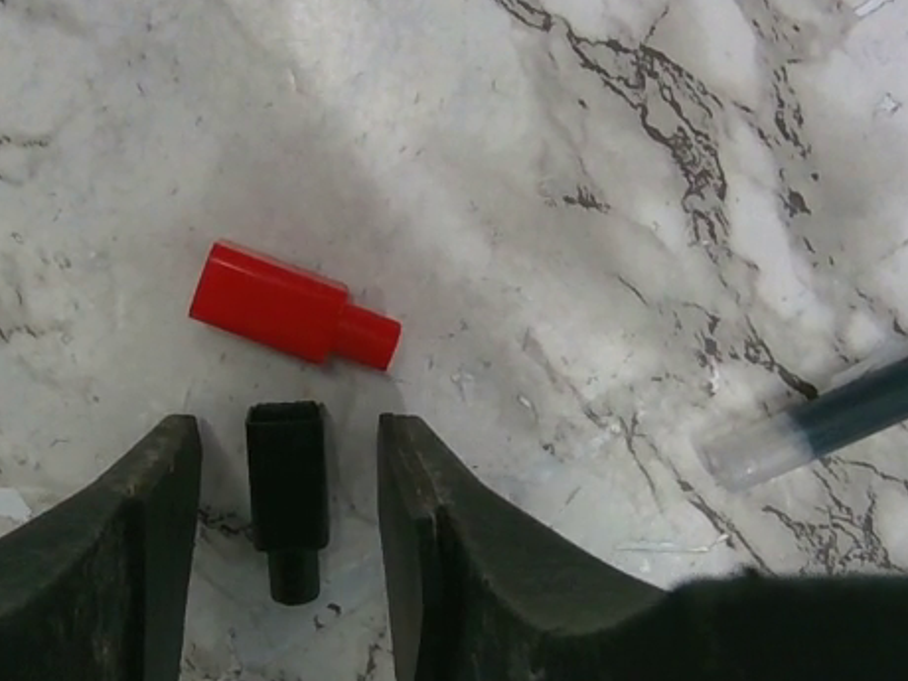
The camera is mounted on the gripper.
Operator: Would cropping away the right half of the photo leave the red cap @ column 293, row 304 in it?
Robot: yes
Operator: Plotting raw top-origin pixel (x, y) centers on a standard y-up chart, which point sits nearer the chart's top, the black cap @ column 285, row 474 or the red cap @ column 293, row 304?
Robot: the black cap
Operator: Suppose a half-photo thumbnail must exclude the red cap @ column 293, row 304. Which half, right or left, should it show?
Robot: right
